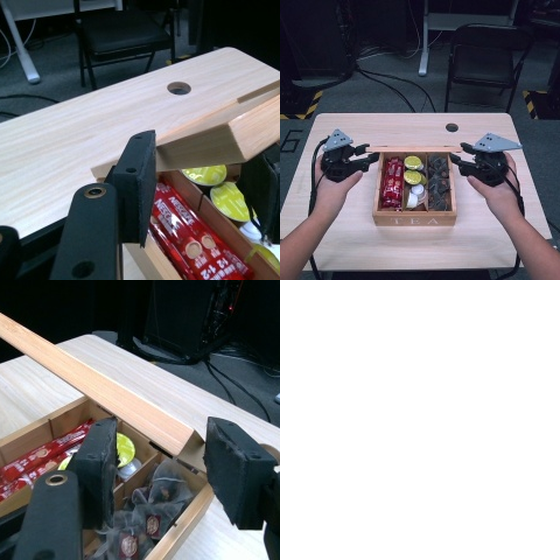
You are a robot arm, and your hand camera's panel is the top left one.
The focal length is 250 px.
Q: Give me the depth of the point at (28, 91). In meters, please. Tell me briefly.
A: The estimated depth of the point at (28, 91) from the camera is 1.619 meters.
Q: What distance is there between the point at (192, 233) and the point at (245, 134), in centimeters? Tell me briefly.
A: The real-world distance between the point at (192, 233) and the point at (245, 134) is approximately 19.5 centimeters.
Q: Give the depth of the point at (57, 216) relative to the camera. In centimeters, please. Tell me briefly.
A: In camera coordinates, the point at (57, 216) has a depth of 32.8 centimeters.
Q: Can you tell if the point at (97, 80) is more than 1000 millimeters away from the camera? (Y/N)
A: Y.
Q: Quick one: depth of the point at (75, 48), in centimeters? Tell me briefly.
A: Along the camera's viewing axis, the point at (75, 48) is 201.2 centimeters out.
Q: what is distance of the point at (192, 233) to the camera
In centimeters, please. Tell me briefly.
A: Along the camera's viewing axis, the point at (192, 233) is 24.0 centimeters out.
